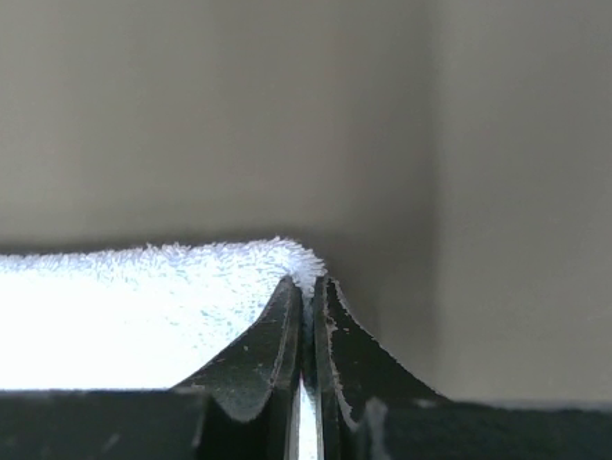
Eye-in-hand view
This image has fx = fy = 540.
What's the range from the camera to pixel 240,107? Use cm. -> 14.3cm or so.
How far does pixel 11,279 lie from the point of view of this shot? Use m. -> 0.167m, roughly.
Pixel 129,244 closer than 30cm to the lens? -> Yes.
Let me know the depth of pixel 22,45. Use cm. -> Somewhere near 15.5cm.
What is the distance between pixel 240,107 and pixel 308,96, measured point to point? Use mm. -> It's about 19mm.
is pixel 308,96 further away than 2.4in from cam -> Yes.
